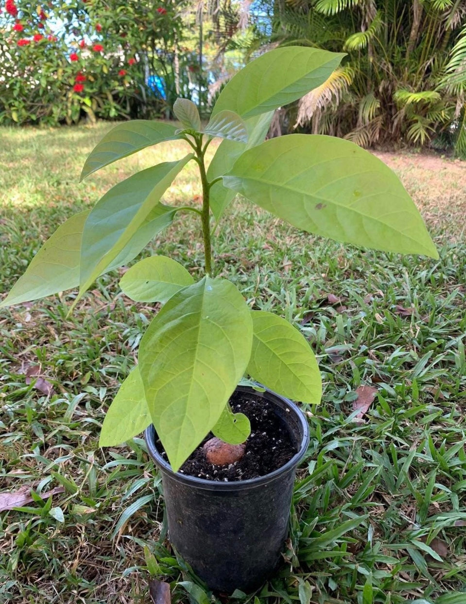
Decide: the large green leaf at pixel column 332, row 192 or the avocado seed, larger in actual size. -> large green leaf
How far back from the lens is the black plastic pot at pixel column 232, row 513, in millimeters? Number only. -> 599
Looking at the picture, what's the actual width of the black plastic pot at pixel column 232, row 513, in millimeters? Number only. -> 167
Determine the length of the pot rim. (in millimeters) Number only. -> 138
